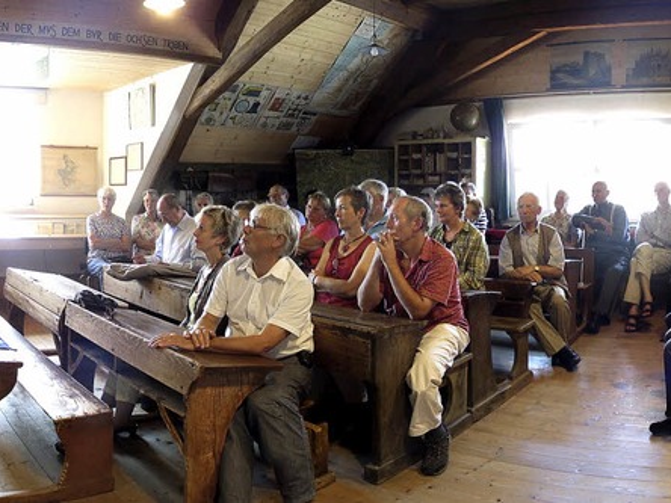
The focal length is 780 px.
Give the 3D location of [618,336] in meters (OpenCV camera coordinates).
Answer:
(2.39, 0.71, 6.69)

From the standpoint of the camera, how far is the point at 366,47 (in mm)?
9008

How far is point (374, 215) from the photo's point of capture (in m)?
5.87

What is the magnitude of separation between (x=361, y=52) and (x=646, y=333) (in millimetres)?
4435

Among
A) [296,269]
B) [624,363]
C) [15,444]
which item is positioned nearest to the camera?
[296,269]

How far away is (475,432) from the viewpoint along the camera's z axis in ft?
13.2

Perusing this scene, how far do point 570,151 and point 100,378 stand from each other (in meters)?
6.88

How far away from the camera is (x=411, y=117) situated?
1069cm

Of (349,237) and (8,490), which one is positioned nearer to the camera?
(8,490)

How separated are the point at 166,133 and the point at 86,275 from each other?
164 centimetres

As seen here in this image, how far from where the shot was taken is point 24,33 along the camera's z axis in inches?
234

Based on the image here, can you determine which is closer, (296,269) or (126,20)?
(296,269)

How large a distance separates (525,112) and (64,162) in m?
5.62

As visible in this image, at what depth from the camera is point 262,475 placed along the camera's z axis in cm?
345

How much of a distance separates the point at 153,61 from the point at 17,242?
7.42 feet

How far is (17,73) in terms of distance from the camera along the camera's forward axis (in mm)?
7950

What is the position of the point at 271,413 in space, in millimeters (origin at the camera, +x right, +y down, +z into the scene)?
(-242, 609, 2947)

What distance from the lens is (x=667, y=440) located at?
155 inches

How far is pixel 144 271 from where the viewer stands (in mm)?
4573

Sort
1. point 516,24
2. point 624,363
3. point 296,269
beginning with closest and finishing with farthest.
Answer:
1. point 296,269
2. point 624,363
3. point 516,24

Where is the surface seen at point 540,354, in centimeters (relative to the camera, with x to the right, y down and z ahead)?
(155, 78, 600)

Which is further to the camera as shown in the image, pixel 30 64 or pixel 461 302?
pixel 30 64

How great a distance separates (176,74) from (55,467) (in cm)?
493
